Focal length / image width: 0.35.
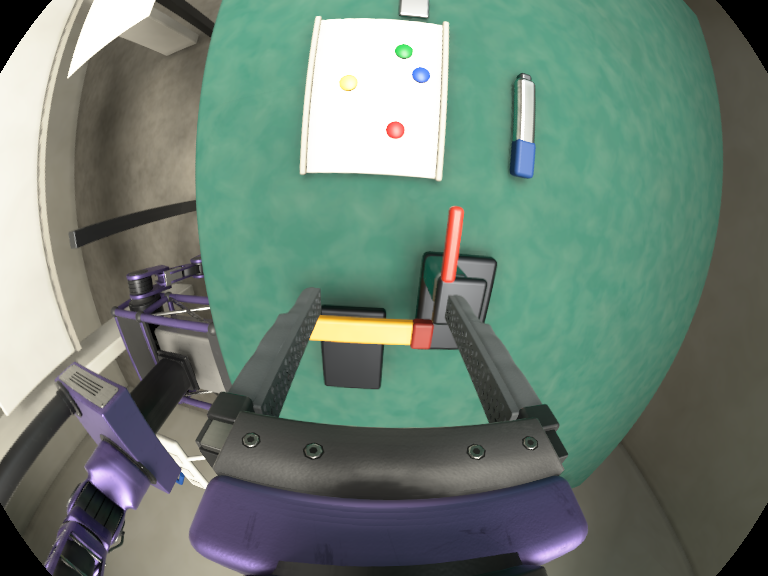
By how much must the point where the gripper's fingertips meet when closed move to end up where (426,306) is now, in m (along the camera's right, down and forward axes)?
(0.054, 0.014, 0.169)

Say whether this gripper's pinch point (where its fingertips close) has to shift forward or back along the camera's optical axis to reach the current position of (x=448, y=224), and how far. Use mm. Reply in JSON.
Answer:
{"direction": "forward", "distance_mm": 20}

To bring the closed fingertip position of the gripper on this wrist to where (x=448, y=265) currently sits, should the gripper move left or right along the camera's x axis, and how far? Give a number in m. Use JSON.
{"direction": "right", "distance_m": 0.049}

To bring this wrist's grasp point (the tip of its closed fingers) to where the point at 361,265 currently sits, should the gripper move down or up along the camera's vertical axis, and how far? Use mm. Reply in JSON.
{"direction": "up", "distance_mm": 39}

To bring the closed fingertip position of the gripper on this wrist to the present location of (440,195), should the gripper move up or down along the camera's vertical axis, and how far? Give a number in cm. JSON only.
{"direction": "up", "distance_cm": 12.4}

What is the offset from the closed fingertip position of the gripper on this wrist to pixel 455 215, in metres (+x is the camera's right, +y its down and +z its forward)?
(0.052, -0.062, 0.014)

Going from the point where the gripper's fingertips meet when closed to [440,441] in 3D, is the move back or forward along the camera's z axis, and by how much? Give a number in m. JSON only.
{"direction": "back", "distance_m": 0.114}

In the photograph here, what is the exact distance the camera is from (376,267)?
34.4cm

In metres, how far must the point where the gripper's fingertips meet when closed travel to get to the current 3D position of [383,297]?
0.192

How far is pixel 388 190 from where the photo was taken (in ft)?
1.007

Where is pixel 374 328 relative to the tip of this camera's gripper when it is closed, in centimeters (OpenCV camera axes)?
(-1.0, 3.4, 11.8)

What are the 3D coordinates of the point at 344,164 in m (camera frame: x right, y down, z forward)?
(-0.046, -0.145, 0.286)

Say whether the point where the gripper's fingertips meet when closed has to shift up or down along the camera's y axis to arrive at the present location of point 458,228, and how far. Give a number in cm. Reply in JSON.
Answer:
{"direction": "up", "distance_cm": 5.3}

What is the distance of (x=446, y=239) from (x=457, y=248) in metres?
0.011

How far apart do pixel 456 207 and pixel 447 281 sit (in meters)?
0.057

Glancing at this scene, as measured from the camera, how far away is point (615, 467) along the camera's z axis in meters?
1.078

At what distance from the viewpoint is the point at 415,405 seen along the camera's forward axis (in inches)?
17.35

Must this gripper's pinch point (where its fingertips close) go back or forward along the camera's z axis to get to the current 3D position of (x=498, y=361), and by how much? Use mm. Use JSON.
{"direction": "back", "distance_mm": 68}

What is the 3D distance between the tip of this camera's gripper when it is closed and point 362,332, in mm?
128
